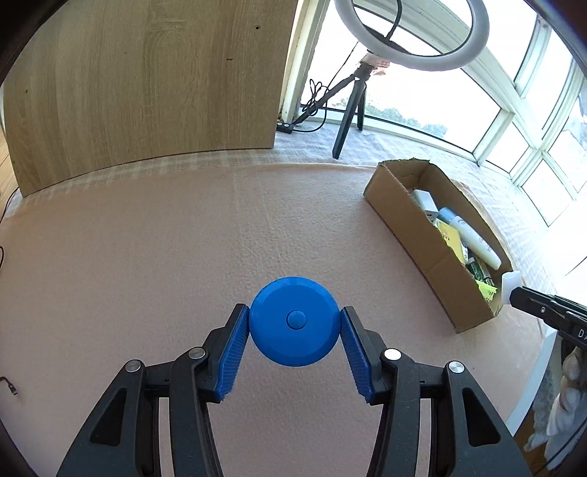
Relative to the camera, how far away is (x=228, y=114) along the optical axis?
0.306 metres

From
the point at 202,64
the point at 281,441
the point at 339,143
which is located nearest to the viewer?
the point at 281,441

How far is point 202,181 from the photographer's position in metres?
0.289

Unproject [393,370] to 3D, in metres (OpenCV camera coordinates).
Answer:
(0.036, 0.044, 0.068)

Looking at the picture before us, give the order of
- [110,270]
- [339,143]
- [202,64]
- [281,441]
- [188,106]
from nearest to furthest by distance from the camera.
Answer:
[281,441] < [110,270] < [202,64] < [188,106] < [339,143]

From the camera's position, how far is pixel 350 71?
1.198ft

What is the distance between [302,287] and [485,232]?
402 mm

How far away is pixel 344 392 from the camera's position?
17.6 cm

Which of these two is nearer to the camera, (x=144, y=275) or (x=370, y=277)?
(x=144, y=275)

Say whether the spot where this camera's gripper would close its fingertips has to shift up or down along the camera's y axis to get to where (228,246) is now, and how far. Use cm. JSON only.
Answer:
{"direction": "up", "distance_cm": 3.7}

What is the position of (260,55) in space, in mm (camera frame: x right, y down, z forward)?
(-51, -293, 247)

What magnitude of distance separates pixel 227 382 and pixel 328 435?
0.148m

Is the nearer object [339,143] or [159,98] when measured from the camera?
[159,98]

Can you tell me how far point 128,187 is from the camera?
0.258 meters

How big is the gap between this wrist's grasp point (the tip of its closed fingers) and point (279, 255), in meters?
0.121

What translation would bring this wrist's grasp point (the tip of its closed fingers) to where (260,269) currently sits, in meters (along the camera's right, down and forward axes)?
(-0.035, -0.013, 0.102)

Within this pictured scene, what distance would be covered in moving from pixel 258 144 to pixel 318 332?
34.6 cm

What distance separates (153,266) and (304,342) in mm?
187

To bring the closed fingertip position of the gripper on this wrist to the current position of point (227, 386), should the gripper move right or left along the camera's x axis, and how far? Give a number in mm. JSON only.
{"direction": "left", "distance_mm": 25}

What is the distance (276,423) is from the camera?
0.494ft

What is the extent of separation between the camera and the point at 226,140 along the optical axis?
0.337 meters

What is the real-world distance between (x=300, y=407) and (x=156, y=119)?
16.45 inches

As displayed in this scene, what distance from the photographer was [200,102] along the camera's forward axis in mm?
275

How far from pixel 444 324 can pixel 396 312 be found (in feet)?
0.269

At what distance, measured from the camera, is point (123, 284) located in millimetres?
186

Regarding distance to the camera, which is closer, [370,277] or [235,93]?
[370,277]

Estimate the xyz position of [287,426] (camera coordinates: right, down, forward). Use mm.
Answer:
(-6, 151, 150)
